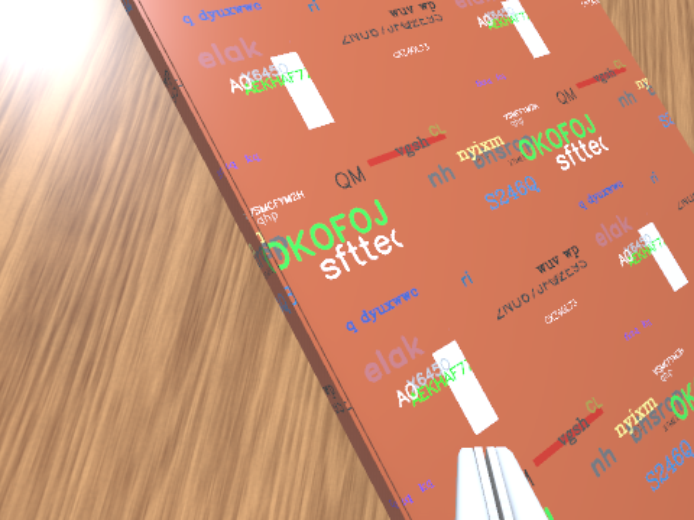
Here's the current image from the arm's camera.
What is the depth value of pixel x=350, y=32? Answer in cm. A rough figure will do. Roughly 17 cm.
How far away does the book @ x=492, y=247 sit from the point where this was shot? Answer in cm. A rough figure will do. 17 cm or so.
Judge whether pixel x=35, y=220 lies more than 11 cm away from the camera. yes
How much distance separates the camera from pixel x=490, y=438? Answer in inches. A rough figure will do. It's 6 in away.
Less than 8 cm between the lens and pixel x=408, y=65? no
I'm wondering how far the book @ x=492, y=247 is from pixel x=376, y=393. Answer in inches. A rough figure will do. About 2 in.
